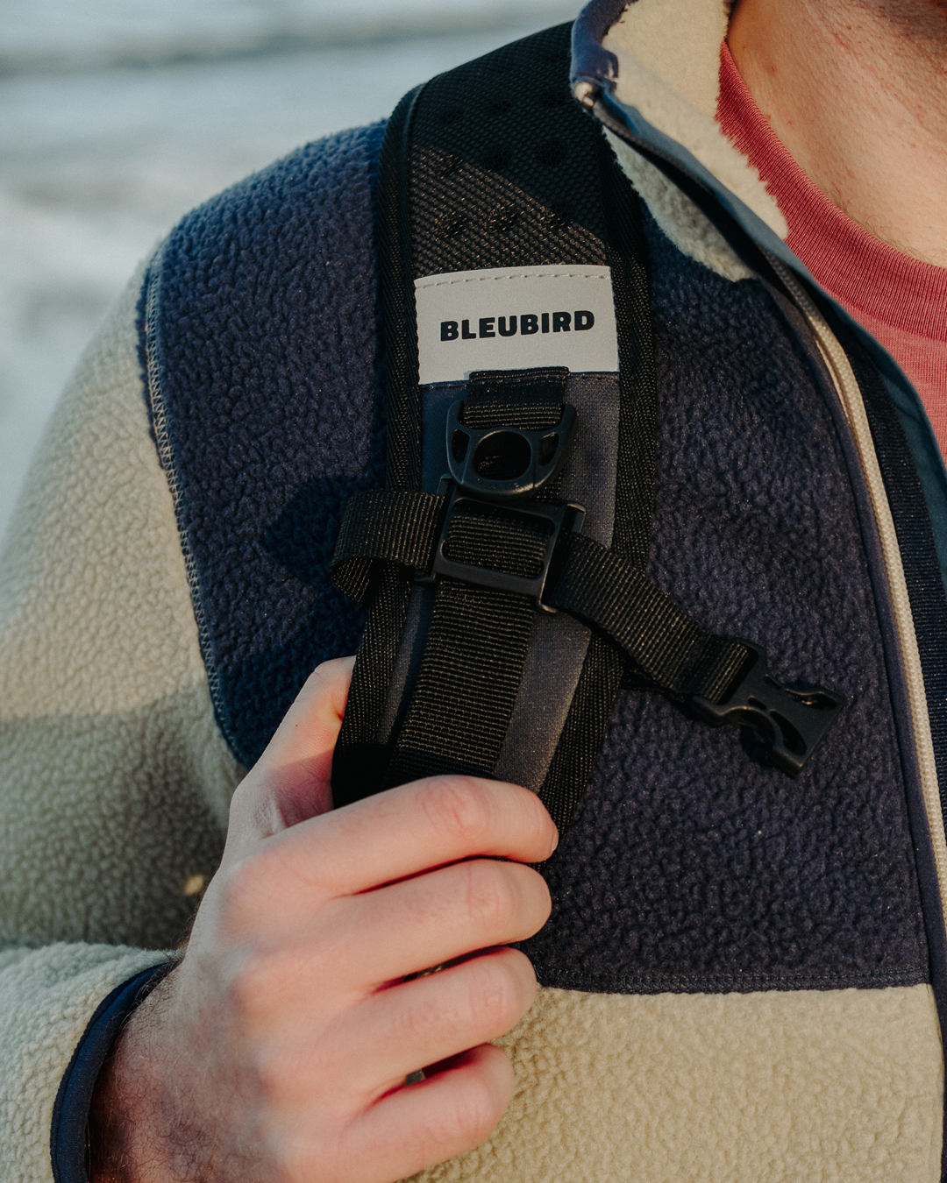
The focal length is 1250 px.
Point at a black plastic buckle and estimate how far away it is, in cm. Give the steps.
Position in the image: (775, 712)
Opposite edges: (695, 696), (825, 731)
Span in pixels = sqrt((825 - 695)**2 + (731 - 696)**2) = 135 px
Actual span ~ 3.4 cm
Depth = focal length * actual span / span in pixels = 1250 * 3.4 / 135 = 31.5 cm
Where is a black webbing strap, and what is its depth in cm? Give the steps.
Position in the image: (585, 594)
Opposite edges: (333, 573), (841, 707)
Span in pixels = sqrt((841 - 333)**2 + (707 - 573)**2) = 525 px
Actual span ~ 13.0 cm
Depth = focal length * actual span / span in pixels = 1250 * 13.0 / 525 = 31.0 cm
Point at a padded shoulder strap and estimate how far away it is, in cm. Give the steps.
Position in the image: (470, 226)
Opposite edges: (487, 770), (523, 43)
Span in pixels = sqrt((523 - 487)**2 + (770 - 43)**2) = 728 px
Actual span ~ 19.2 cm
Depth = focal length * actual span / span in pixels = 1250 * 19.2 / 728 = 33.0 cm
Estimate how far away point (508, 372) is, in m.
0.331
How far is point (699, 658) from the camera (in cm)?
31.4
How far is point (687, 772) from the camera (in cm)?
32.1
